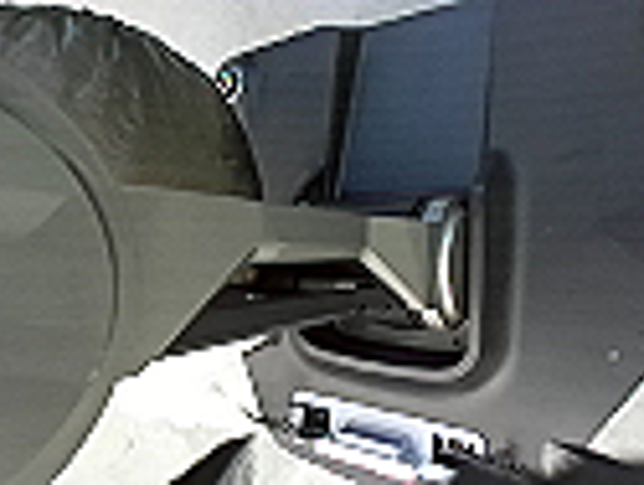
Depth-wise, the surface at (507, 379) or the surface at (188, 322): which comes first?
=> The surface at (188, 322).
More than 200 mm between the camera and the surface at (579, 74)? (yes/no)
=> Yes.
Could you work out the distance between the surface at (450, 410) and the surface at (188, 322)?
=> 320 mm.
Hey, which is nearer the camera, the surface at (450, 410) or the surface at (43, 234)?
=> The surface at (43, 234).
